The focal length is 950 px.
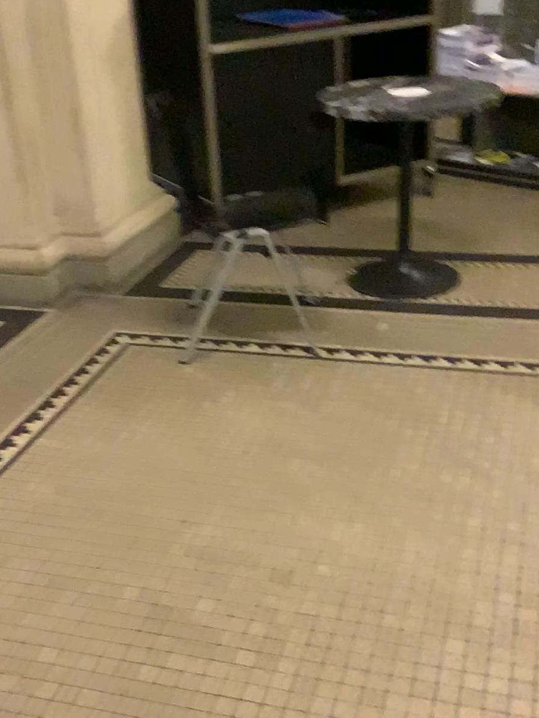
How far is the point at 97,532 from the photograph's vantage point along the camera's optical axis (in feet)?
7.68

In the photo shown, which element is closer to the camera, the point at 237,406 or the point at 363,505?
the point at 363,505

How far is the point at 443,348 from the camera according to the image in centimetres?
323

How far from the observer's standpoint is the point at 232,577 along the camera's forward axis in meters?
2.17

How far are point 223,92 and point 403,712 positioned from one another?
2910 millimetres

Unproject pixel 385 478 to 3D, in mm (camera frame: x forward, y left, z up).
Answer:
(2518, -306, -317)

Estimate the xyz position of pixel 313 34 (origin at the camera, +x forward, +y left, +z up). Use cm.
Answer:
(427, -20, 145)

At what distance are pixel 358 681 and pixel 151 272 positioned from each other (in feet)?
8.23

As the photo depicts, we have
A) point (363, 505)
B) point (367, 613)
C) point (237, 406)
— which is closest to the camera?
point (367, 613)

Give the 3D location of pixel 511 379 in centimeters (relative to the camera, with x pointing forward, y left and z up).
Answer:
(300, -76, -7)

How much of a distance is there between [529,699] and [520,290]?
2.15 m

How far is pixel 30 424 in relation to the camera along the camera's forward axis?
2.86 meters

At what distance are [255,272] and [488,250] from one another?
1015 millimetres

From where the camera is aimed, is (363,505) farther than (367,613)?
Yes

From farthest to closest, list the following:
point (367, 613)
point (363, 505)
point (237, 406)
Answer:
point (237, 406) → point (363, 505) → point (367, 613)

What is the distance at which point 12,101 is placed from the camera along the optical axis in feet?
11.7

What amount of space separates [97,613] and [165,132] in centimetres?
317

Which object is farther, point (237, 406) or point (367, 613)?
point (237, 406)

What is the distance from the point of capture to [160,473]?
2.58 metres

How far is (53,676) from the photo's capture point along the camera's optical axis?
1886 millimetres

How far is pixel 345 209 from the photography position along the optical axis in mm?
4754

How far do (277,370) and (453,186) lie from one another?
90.0 inches

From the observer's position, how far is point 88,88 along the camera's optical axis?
3.69 m
